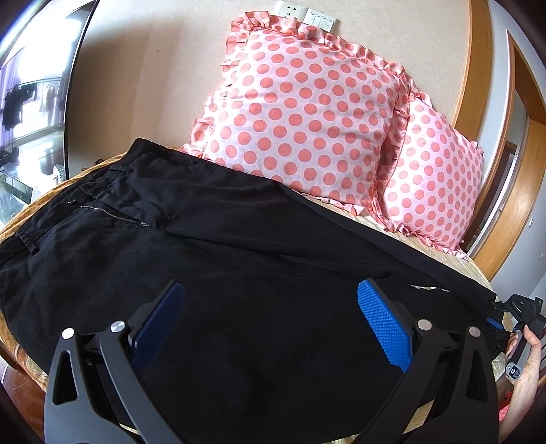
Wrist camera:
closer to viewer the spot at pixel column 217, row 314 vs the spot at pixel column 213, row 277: spot at pixel column 217, row 314
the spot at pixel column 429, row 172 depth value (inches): 17
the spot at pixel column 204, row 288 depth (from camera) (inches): 7
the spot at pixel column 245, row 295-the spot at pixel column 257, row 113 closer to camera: spot at pixel column 245, row 295
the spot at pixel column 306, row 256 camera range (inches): 10
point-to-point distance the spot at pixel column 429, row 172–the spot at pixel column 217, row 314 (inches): 22
